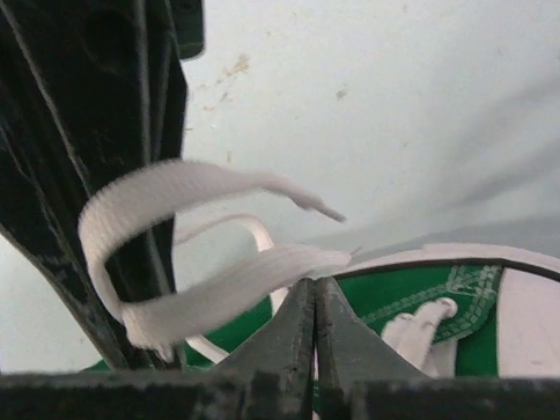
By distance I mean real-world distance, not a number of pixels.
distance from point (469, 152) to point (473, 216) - 0.031 m
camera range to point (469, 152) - 0.231 m
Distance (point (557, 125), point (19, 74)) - 0.212 m
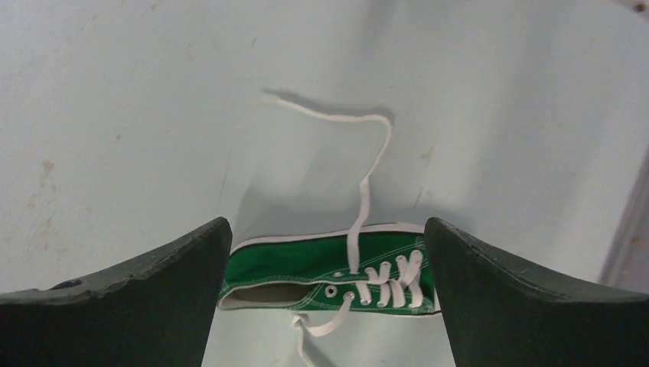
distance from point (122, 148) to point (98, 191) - 0.048 m
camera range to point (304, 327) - 0.346 m
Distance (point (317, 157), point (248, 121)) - 0.081 m
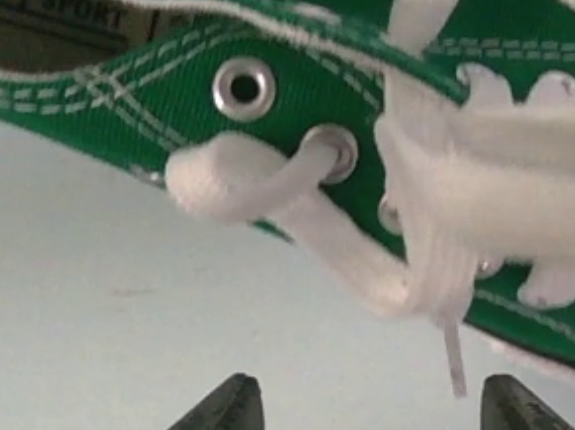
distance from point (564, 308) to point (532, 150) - 0.060 m
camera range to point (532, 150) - 0.110 m
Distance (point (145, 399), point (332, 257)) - 0.094 m
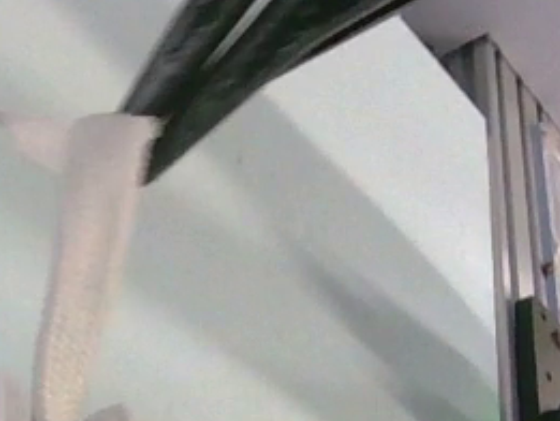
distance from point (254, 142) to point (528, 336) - 0.222 m
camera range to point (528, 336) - 0.536 m
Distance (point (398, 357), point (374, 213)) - 0.073 m
